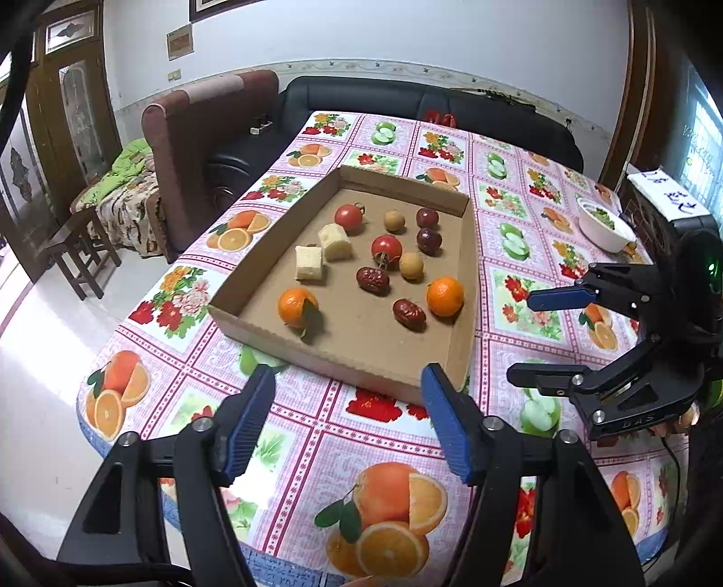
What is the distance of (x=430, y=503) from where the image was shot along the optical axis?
14.1cm

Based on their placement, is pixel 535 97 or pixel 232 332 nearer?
pixel 232 332

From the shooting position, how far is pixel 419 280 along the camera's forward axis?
28.2 cm

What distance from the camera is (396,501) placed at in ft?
0.471

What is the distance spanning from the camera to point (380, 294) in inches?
10.50

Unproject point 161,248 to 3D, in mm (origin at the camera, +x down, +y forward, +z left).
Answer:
(-279, 1359, 1088)

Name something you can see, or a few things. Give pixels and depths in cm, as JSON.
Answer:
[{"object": "shallow cardboard tray", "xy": [466, 289], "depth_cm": 25.2}]

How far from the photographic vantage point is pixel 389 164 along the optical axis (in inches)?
18.32

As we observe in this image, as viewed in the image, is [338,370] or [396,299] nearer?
[338,370]

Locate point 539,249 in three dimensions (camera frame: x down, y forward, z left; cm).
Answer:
(-7.1, 34.2, -29.0)

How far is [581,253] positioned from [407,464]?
0.443 m

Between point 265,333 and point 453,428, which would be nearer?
point 453,428

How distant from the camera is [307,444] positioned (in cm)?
17.3

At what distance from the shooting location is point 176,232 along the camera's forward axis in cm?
131.9

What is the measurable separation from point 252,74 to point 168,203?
0.941m

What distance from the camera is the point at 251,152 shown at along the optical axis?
1167 mm

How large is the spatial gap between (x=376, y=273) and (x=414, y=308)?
0.163 feet

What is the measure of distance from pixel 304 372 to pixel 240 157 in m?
1.260
